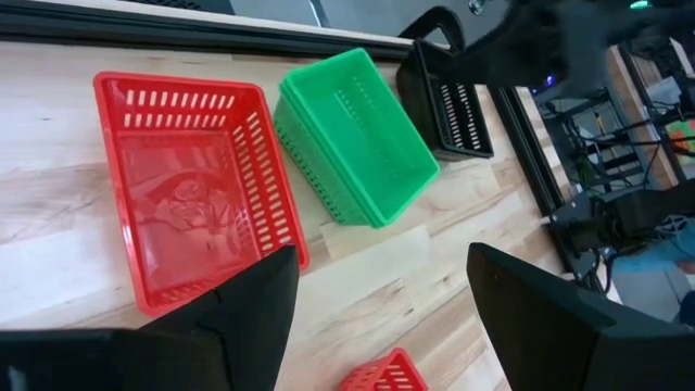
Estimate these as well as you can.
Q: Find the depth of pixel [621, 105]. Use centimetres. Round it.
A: ~155 centimetres
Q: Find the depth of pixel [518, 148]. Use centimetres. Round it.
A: ~66 centimetres
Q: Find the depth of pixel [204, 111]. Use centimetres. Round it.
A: ~28 centimetres
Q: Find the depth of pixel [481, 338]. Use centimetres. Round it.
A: ~44 centimetres
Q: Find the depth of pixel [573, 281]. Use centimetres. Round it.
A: ~62 centimetres
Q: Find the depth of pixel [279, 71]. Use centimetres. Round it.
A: ~38 centimetres
